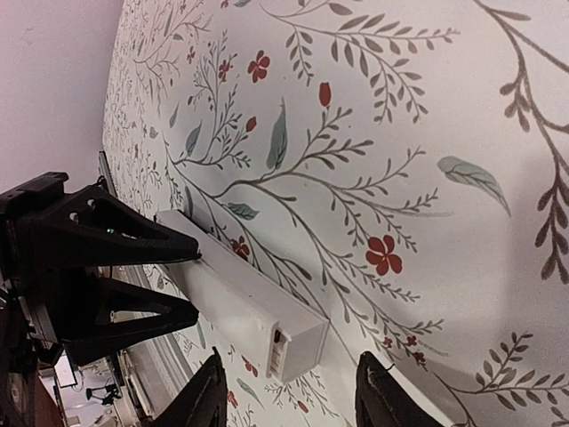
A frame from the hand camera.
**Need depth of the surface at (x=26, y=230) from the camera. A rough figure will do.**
Maybe 10 cm.

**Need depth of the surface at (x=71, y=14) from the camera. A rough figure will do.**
Maybe 43 cm.

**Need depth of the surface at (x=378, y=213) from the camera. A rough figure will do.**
Maybe 10 cm.

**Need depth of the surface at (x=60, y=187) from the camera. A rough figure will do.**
Maybe 14 cm.

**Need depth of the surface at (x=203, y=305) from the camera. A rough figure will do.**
Maybe 14 cm.

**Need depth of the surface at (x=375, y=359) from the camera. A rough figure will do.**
Maybe 8 cm.

